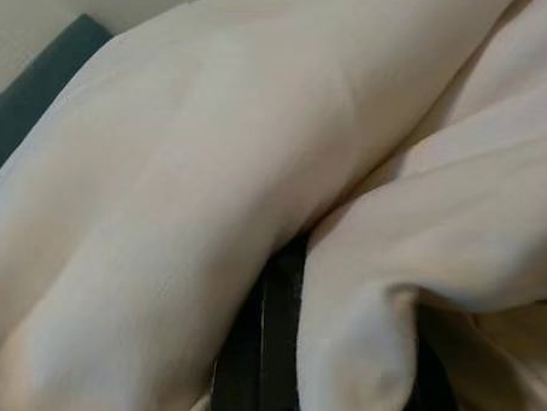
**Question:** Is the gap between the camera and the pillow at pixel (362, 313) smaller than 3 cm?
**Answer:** Nope

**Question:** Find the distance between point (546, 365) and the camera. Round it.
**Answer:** 9 cm

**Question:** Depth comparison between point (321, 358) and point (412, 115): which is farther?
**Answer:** Point (412, 115)

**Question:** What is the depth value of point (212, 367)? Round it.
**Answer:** 7 cm

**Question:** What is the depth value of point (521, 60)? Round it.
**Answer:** 9 cm

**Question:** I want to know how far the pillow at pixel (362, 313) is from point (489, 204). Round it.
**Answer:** 2 cm

